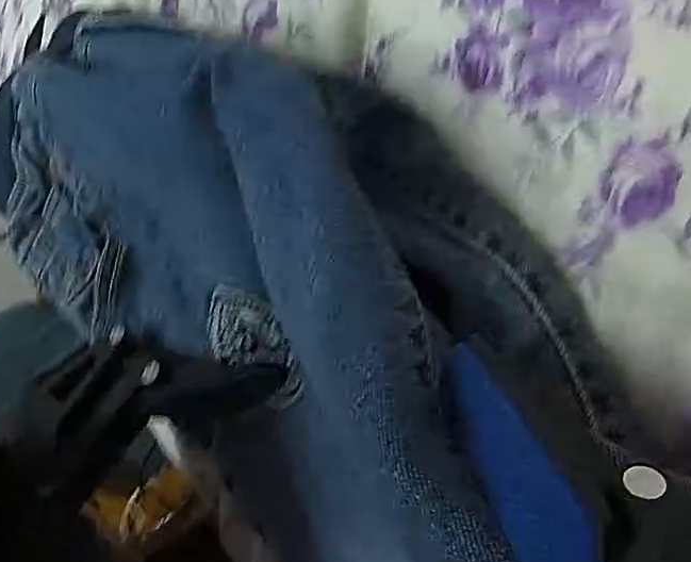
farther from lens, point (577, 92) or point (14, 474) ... Point (14, 474).
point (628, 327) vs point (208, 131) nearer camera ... Point (628, 327).
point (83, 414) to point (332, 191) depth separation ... 2.7 inches.
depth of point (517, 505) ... 3.9 inches.
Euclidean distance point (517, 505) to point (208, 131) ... 5.7 inches.
